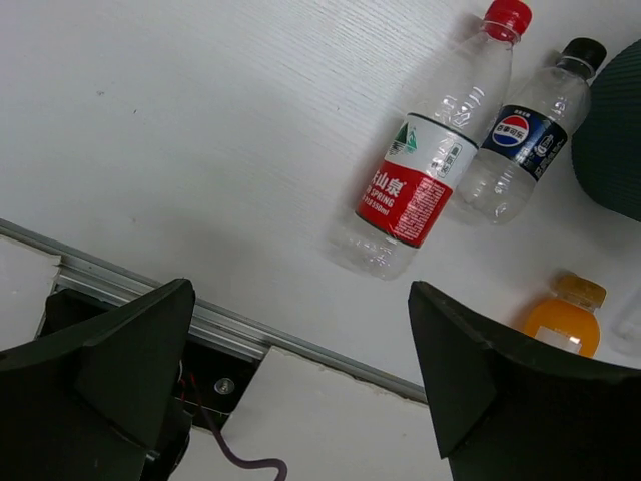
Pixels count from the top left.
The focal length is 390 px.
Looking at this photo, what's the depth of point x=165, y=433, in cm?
approx. 26.9 centimetres
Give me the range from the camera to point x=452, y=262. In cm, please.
approx. 39.0 centimetres
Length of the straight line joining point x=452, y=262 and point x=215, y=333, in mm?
approx. 245 millimetres
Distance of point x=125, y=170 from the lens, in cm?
approx. 33.0 centimetres
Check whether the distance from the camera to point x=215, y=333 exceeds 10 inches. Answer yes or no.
yes
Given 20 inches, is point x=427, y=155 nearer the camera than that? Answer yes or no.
yes
